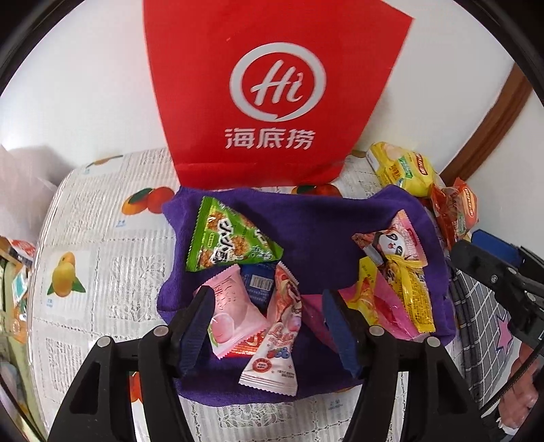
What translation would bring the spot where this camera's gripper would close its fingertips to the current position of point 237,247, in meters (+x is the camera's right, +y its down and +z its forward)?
(-0.028, -0.024, 0.059)

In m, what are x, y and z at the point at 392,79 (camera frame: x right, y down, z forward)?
(0.205, -0.259, 0.225)

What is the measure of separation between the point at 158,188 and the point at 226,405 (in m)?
0.28

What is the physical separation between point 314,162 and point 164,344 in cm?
24.6

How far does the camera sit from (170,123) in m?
0.17

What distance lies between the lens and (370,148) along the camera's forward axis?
335 millimetres

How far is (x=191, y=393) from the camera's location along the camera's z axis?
0.415 ft

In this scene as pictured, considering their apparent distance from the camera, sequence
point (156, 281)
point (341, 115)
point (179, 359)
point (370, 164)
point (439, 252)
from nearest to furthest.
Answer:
point (179, 359), point (341, 115), point (156, 281), point (439, 252), point (370, 164)

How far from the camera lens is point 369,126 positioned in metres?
0.32

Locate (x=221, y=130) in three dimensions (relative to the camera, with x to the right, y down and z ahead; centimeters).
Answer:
(-4.7, -10.6, 18.7)

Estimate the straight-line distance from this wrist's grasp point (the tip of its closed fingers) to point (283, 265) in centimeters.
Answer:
7.7

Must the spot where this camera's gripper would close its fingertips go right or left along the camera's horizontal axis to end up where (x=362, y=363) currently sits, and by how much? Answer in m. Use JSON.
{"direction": "right", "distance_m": 0.035}

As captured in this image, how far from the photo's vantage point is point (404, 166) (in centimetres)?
28.6

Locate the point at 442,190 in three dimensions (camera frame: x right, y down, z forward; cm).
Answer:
(33.5, -8.6, 28.9)

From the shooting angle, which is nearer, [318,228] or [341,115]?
[341,115]

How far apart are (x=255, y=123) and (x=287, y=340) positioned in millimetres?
197

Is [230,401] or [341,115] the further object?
[341,115]

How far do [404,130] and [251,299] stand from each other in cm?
43.5

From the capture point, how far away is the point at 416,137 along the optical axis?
0.34 meters

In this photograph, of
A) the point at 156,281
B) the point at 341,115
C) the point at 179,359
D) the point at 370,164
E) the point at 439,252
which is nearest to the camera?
the point at 179,359

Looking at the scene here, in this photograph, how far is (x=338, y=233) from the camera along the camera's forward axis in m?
0.25

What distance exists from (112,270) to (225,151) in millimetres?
196

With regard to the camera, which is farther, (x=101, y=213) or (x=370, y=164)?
(x=370, y=164)

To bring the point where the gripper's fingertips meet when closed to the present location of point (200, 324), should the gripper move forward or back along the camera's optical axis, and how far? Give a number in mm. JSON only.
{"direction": "back", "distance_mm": 41}

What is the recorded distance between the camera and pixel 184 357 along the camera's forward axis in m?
0.07

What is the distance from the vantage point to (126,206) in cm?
24.4

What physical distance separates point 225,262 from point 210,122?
0.14 m
